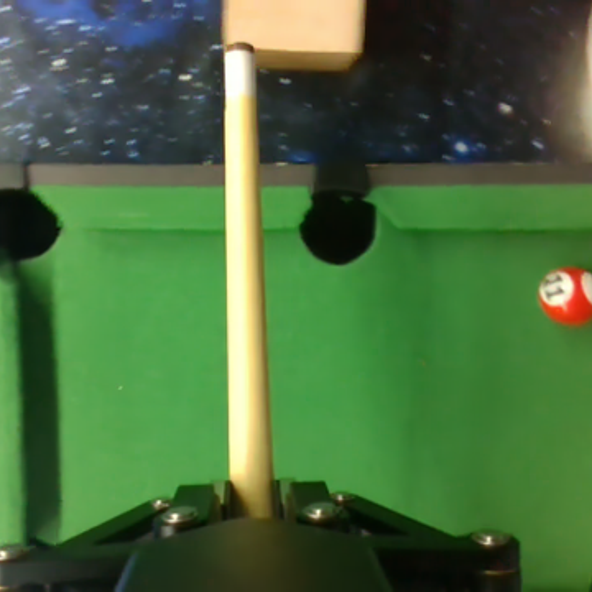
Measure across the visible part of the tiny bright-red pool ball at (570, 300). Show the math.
True size ≈ 2.5 cm
Edges: (570, 267), (570, 324)
Apparent size = 324 − 267 = 57 px
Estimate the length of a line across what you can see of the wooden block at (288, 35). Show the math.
True size ≈ 5.9 cm
Edges: (224, 35), (362, 35)
Apparent size = 362 − 224 = 138 px
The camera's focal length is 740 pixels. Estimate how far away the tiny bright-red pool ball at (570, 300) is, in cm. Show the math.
Depth = focal length × true size ÷ apparent size = 740 × 2.5 ÷ 57 = 32.5 cm
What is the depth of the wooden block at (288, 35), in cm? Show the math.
Depth = focal length × true size ÷ apparent size = 740 × 5.9 ÷ 138 = 31.6 cm
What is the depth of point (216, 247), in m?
0.340
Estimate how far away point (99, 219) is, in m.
0.324
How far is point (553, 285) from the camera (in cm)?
32.1
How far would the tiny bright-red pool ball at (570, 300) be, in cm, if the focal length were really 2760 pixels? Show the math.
Depth = focal length × true size ÷ apparent size = 2760 × 2.5 ÷ 57 = 121.1 cm
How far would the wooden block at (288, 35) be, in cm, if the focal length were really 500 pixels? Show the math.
Depth = focal length × true size ÷ apparent size = 500 × 5.9 ÷ 138 = 21.4 cm
